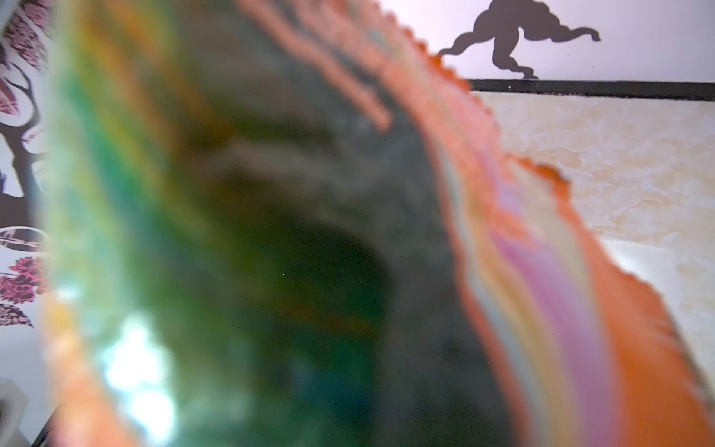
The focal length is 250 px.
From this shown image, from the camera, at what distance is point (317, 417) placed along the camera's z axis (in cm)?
3.8

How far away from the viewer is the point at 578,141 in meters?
0.38

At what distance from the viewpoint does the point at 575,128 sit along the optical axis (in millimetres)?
385

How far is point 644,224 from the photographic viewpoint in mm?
323

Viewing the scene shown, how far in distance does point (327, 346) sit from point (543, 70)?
0.58 m

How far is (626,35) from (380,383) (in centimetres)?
55.6

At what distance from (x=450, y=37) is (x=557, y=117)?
21.9 centimetres

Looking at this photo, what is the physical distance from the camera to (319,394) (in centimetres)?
3.9

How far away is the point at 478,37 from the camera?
0.43 m

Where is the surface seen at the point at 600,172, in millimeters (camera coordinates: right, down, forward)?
(362, -53, 357)

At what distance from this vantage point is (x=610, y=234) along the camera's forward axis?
0.33 metres

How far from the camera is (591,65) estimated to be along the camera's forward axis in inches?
15.59

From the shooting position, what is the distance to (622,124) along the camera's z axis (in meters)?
0.36

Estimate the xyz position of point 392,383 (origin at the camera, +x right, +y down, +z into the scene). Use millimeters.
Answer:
(7, 26, 40)

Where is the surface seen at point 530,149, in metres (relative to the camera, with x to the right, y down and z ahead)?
(0.296, -0.094, 0.403)
